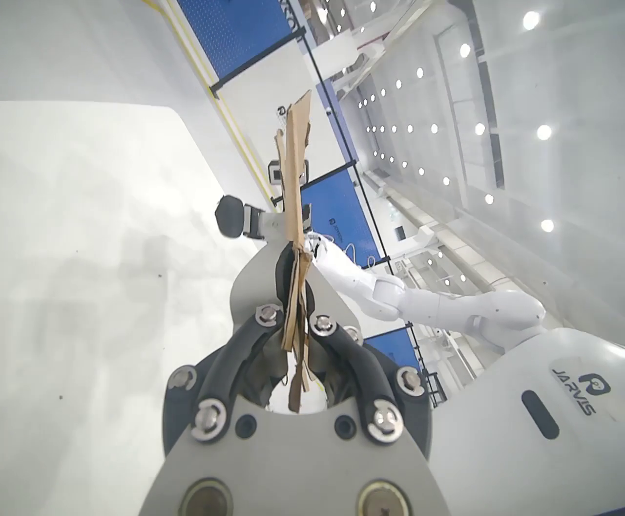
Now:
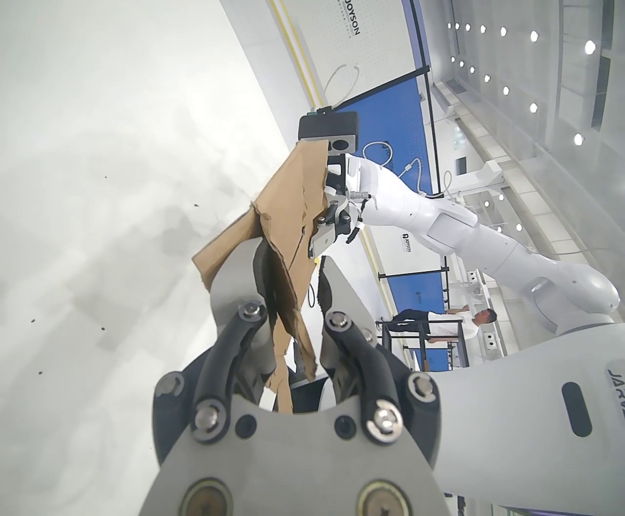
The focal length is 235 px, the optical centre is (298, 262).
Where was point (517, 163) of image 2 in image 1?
[445, 225]
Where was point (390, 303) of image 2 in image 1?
hidden
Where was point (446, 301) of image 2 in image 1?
[420, 359]
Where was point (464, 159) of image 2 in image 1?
[401, 228]
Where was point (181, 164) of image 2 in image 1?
[147, 241]
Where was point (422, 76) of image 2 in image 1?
[351, 167]
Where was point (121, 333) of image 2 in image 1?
[79, 402]
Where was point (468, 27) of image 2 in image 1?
[382, 129]
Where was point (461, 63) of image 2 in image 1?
[382, 155]
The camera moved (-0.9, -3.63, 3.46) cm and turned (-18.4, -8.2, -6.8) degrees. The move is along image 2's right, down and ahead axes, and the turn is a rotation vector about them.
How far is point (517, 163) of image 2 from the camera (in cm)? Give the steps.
Same point in image 1: (445, 225)
Lens distortion: too large to triangulate
Estimated depth ~ 468.3 cm
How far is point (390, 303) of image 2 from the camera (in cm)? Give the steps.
Same point in image 1: hidden, so can't triangulate
Estimated depth ~ 401.3 cm
